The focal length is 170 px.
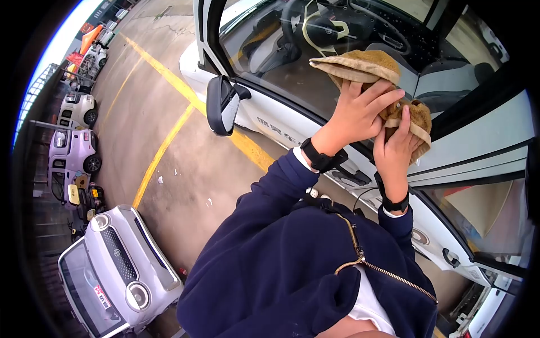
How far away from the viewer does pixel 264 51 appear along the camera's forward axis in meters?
0.637

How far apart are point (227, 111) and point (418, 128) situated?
0.514 m

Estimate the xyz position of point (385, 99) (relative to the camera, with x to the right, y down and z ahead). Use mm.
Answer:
(149, -111, 179)

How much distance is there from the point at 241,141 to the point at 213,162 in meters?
0.340

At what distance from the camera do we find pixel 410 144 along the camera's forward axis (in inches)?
8.99

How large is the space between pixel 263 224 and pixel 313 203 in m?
0.267

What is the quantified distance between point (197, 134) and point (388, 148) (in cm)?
173.7

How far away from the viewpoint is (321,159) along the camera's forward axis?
0.993ft

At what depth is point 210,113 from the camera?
0.438 meters

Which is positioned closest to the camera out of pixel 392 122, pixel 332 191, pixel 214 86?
pixel 392 122

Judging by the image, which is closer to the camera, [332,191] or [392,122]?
[392,122]

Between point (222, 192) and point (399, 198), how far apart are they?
1454 mm

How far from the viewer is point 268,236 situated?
21.7 cm

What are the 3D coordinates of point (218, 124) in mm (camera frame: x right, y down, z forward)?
(-159, -157, 448)

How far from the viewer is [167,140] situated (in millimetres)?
1722

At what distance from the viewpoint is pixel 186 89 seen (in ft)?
5.673

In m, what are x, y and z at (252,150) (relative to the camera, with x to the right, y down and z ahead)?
(-0.203, -0.271, 1.502)

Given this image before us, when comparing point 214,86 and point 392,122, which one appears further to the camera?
point 214,86

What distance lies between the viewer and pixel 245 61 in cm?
64.0

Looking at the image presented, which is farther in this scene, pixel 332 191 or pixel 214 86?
pixel 332 191

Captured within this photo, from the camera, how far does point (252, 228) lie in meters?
0.233

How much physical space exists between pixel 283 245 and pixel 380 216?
251mm

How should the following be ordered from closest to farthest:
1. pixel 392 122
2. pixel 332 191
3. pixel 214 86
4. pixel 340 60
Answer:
pixel 340 60 < pixel 392 122 < pixel 214 86 < pixel 332 191
